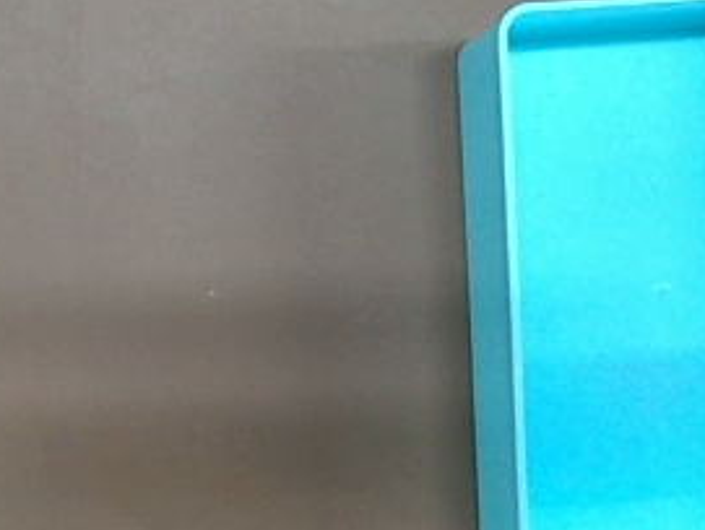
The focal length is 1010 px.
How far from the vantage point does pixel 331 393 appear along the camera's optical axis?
593 mm

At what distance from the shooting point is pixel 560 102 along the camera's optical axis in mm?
592

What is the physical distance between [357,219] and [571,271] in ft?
0.415

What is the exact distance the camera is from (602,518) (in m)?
0.630

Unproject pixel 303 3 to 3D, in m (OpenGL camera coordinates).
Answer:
(-0.028, 0.146, -0.560)

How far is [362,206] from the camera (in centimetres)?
58.1

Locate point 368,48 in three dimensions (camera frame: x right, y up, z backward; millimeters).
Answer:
(7, 122, -570)

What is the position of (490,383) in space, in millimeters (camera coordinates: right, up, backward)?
(71, -63, -563)

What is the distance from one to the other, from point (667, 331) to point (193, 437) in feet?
0.921

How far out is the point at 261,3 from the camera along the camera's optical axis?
0.556 m

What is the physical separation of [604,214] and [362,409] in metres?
0.177

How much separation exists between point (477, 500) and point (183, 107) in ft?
0.939

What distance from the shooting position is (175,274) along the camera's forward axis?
56.7 centimetres

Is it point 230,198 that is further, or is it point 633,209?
point 633,209

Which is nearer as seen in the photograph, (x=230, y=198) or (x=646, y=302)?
(x=230, y=198)

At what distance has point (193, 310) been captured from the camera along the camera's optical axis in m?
0.572

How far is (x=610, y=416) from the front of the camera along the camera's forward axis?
2.043 ft

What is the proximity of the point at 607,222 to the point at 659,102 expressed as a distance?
0.073 metres

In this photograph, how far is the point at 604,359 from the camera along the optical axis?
2.026ft

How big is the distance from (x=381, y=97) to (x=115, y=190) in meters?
0.158
